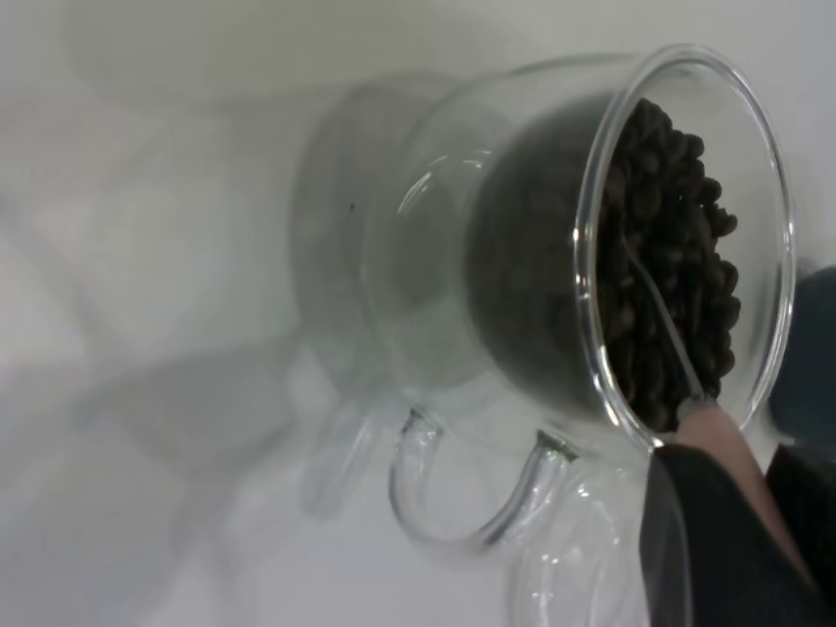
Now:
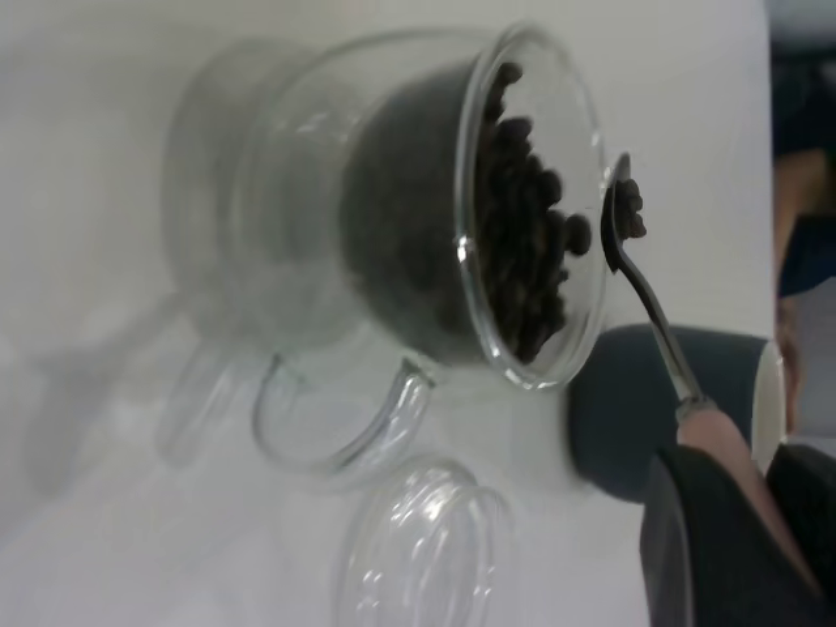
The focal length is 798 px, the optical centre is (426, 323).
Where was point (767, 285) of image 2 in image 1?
out of view
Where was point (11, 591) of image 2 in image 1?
out of view
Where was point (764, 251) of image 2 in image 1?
out of view
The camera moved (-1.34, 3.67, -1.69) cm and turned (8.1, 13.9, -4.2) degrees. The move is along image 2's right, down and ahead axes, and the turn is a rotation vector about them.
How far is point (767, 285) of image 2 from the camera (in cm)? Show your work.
In image 1: out of view, so can't triangulate
Depth by eye ~ 87.3 cm
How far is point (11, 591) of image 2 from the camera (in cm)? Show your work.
In image 1: out of view, so can't triangulate
Depth by eye ~ 16.8 cm
